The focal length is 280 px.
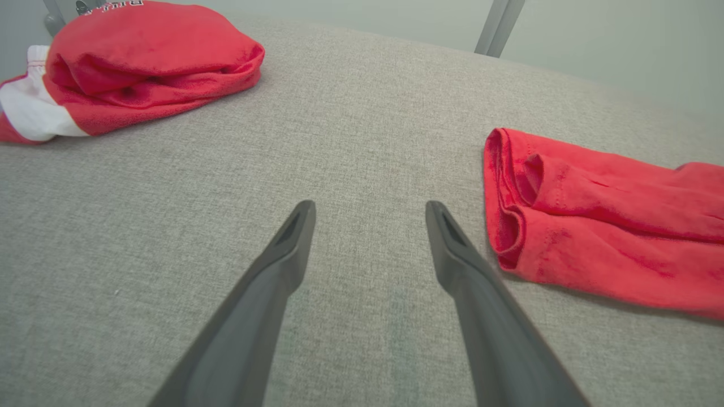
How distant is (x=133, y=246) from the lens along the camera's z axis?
0.450 ft

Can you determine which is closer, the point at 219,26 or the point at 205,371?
the point at 205,371

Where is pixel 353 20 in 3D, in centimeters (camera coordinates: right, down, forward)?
(-2.1, -42.2, 65.7)

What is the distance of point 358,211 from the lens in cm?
16.4

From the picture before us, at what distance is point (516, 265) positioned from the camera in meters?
0.142

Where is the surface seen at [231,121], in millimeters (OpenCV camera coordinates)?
(-95, -54, 200)

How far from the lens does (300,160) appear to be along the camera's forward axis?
0.601ft

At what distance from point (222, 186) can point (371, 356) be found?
0.125m

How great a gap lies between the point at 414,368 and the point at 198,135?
19.2cm

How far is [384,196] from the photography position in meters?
0.173

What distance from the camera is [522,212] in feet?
0.473

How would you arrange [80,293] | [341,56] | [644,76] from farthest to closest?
[644,76] → [341,56] → [80,293]

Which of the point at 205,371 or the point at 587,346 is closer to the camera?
the point at 205,371

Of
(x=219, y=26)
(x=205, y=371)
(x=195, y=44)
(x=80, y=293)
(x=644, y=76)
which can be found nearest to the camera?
(x=205, y=371)

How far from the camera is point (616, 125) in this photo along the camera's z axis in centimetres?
27.1

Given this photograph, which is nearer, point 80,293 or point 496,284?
point 496,284

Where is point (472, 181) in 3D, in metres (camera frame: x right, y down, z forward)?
(0.076, -0.009, 0.189)

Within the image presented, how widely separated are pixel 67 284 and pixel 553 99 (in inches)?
16.13

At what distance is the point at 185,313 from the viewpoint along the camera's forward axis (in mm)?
124

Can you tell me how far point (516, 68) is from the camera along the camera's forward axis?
0.350 m

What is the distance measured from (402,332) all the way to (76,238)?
173 millimetres

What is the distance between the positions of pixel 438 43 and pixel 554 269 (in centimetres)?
67.3

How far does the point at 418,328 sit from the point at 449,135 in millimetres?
148
